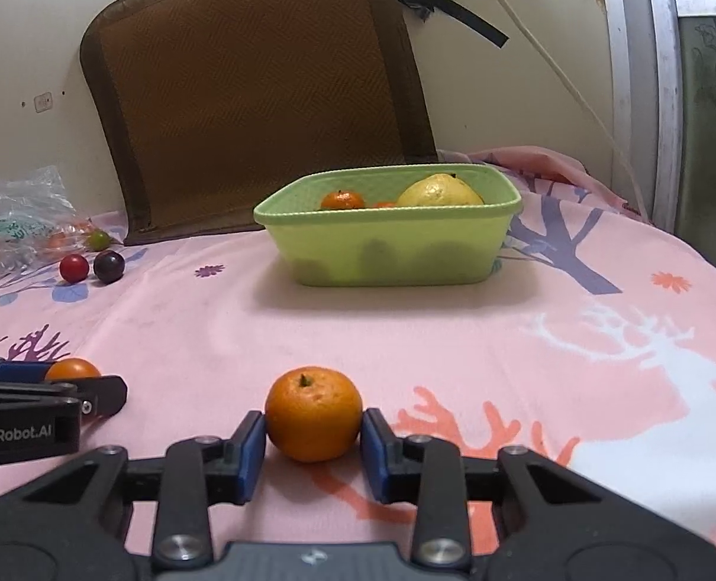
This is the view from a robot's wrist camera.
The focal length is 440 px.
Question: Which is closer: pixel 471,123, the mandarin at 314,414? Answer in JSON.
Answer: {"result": "mandarin at 314,414"}

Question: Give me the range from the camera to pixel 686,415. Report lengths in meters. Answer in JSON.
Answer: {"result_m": 0.145}

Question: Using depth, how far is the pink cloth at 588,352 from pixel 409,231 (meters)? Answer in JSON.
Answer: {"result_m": 0.119}

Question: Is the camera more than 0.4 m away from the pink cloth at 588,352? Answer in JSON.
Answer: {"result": false}

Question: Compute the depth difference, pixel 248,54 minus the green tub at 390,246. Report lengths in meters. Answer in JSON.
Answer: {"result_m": 0.174}

